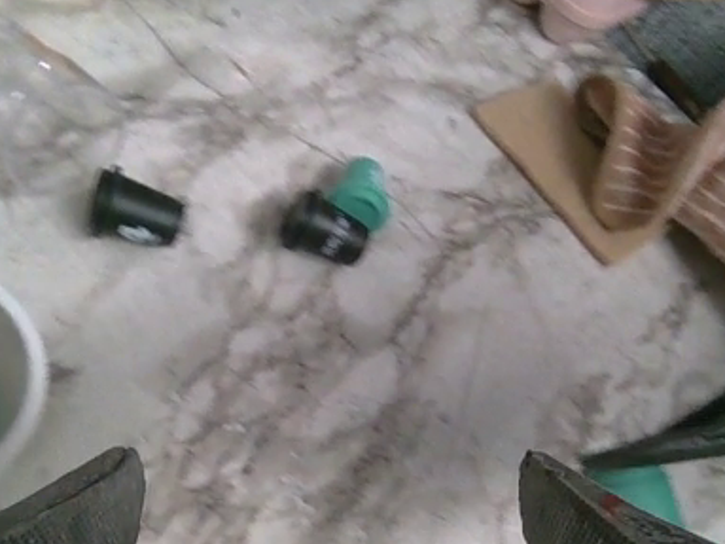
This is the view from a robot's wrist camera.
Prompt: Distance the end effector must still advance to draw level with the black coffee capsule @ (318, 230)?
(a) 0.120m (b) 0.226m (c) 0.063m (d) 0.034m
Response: (b) 0.226m

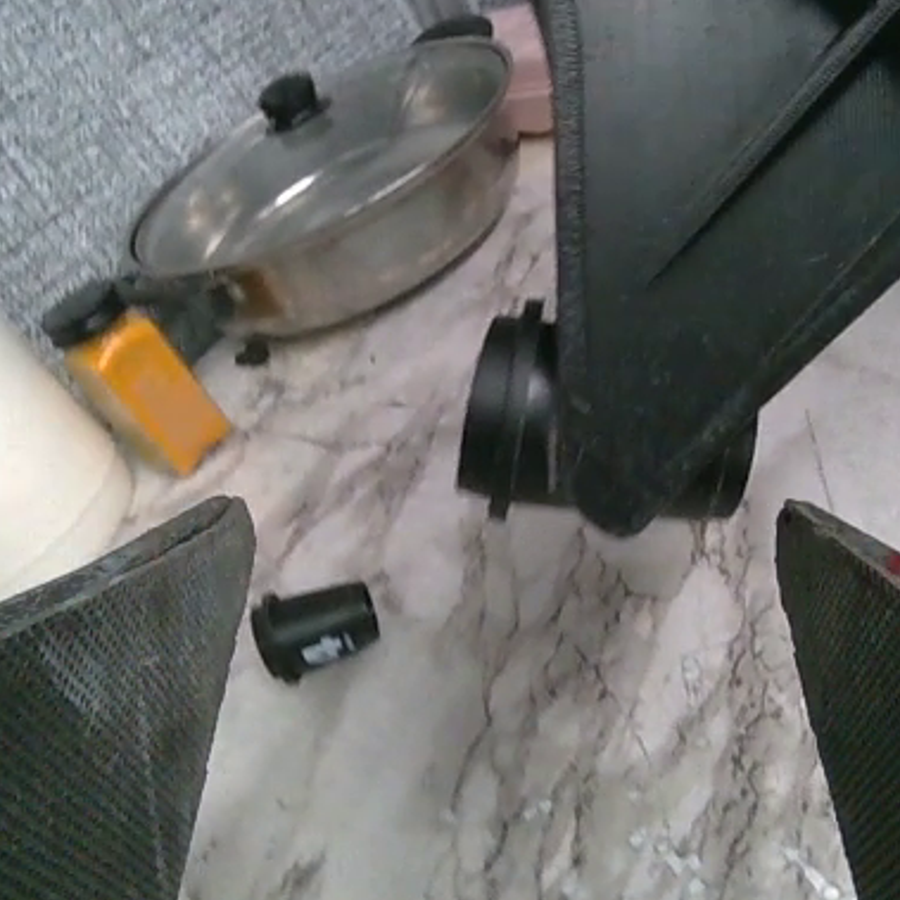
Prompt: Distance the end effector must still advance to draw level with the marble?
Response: 0.018m

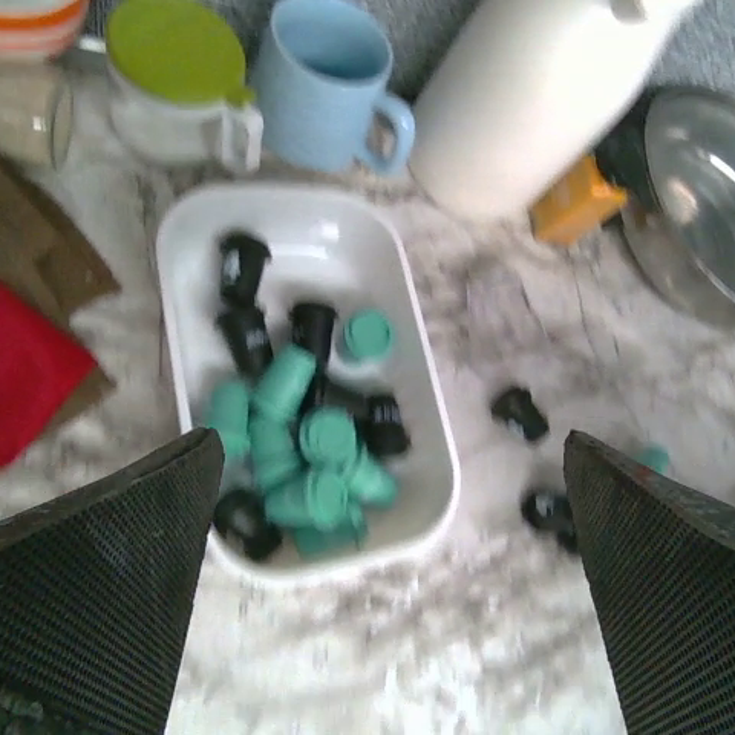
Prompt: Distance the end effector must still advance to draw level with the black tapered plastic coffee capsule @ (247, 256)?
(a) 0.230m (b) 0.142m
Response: (a) 0.230m

